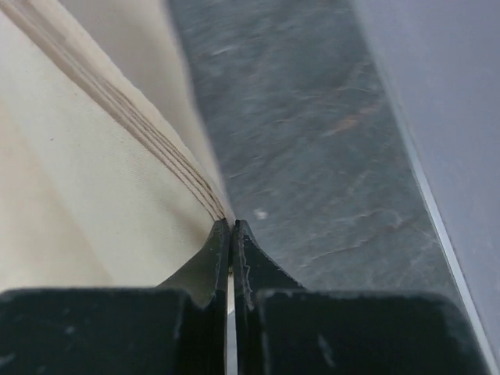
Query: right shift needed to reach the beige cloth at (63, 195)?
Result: no
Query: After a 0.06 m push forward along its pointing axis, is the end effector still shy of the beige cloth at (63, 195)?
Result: yes
